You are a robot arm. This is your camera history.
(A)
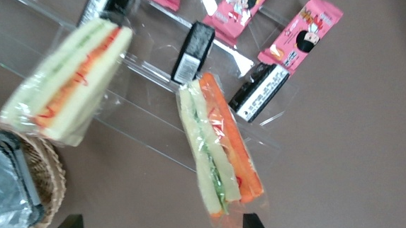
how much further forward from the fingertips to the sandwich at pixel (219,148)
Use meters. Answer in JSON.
{"estimate_m": 0.098}

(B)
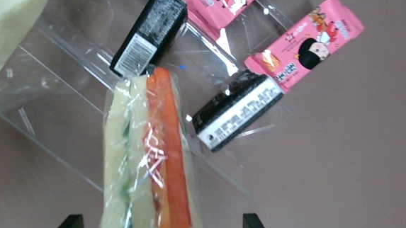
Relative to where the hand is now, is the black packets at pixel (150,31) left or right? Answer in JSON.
{"estimate": "left"}

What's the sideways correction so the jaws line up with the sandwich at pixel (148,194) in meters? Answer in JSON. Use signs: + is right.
{"right_m": -0.009}

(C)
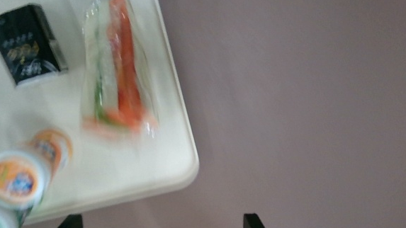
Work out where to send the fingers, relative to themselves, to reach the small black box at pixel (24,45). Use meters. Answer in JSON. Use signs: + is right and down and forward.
{"right_m": -0.152, "down_m": -0.116, "forward_m": 0.135}

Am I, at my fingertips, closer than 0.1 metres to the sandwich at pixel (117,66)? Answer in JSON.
{"estimate": false}

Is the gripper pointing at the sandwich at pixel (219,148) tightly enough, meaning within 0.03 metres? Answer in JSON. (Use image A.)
{"estimate": false}

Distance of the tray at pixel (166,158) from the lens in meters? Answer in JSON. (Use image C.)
{"estimate_m": 0.342}

